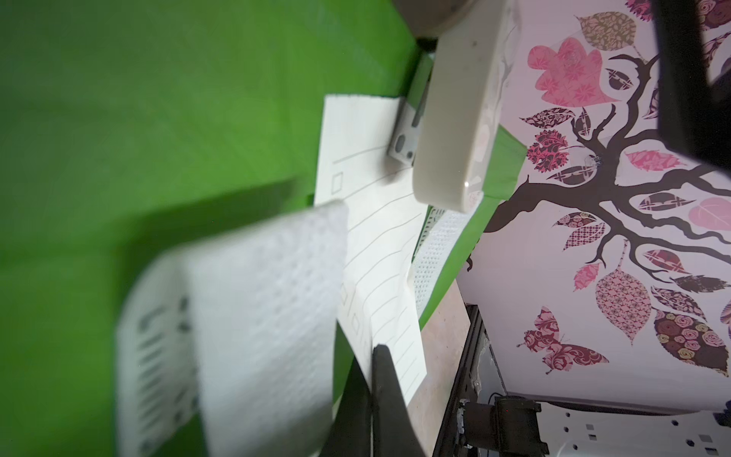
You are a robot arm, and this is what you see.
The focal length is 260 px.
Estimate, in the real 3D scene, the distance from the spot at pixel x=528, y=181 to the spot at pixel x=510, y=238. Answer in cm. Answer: approximately 14.7 centimetres
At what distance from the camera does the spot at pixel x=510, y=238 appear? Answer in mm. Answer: approximately 693 millimetres
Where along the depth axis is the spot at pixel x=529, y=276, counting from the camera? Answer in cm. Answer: approximately 69.1 centimetres
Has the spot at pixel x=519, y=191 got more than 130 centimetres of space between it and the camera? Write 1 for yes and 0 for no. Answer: 0
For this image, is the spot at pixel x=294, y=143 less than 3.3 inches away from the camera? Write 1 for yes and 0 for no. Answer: 1
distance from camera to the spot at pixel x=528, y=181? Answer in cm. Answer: approximately 64.1 centimetres
